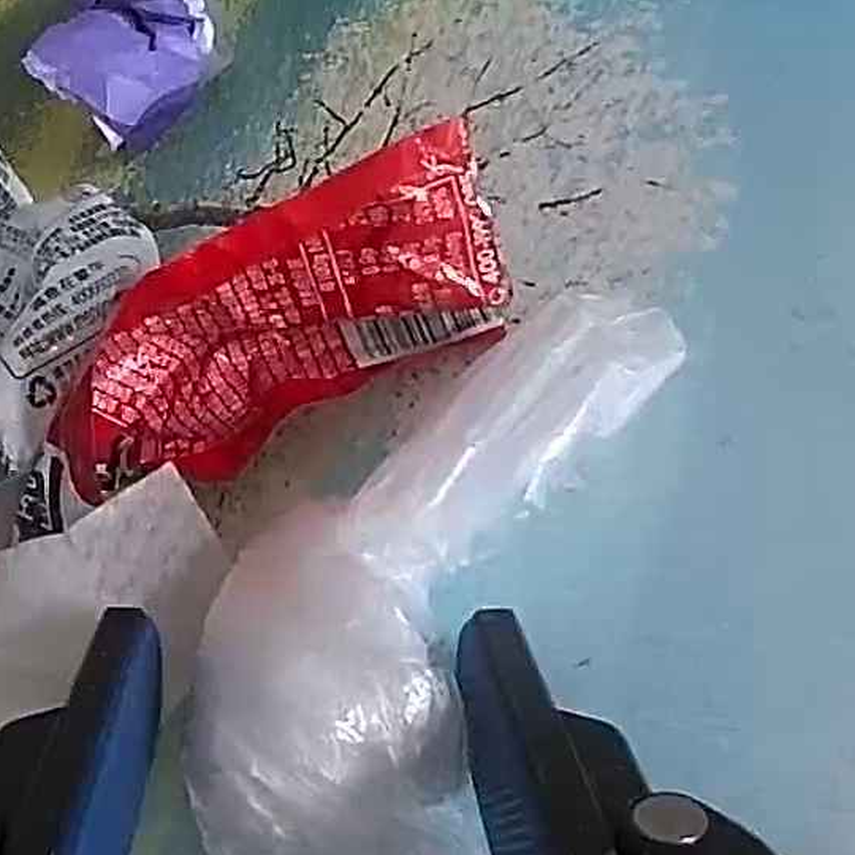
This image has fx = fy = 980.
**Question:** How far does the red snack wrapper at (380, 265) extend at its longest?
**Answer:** 7.1cm.

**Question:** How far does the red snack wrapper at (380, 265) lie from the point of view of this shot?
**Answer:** 13.5cm.

